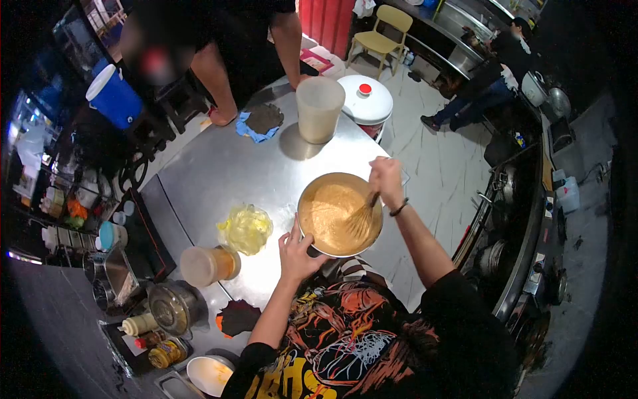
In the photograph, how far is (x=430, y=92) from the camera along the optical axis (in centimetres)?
179.3

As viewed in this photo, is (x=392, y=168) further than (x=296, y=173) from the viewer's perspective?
No

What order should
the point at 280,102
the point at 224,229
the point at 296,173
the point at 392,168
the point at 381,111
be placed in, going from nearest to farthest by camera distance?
the point at 392,168 → the point at 224,229 → the point at 296,173 → the point at 280,102 → the point at 381,111

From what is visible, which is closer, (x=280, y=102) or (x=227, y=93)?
(x=227, y=93)

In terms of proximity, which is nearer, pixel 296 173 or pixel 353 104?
pixel 296 173

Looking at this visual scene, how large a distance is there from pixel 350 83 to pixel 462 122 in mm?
1650

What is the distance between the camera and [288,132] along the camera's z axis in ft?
2.197

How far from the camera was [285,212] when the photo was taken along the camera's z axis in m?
0.602

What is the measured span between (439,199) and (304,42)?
2.143 meters

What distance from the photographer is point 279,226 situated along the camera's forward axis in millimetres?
594

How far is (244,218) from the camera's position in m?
0.539

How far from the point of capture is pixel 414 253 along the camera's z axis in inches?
13.93

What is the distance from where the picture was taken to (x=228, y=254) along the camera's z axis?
20.87 inches

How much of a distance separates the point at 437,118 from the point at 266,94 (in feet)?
5.591

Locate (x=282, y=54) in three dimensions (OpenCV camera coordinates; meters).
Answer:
(-0.108, -0.452, 0.557)

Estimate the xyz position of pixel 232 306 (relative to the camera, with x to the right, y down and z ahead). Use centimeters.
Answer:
(-25.1, 34.7, 50.9)

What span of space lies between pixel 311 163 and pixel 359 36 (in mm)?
1624

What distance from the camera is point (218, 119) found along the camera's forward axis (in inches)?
26.41

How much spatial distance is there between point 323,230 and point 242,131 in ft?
1.426

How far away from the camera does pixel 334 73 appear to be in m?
1.822

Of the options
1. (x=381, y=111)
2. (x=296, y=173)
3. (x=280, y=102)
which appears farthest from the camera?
(x=381, y=111)

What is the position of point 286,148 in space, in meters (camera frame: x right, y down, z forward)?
(-0.096, -0.141, 0.656)

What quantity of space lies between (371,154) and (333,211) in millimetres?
247
